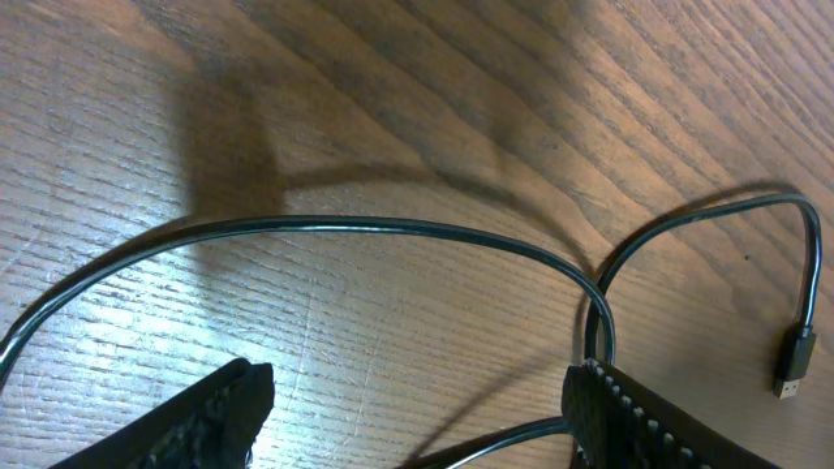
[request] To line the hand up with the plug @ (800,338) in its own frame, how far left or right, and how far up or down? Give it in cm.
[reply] Right: 20.4 cm, then down: 7.6 cm.
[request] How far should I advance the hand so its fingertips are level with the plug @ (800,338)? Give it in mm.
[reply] Around 107 mm.
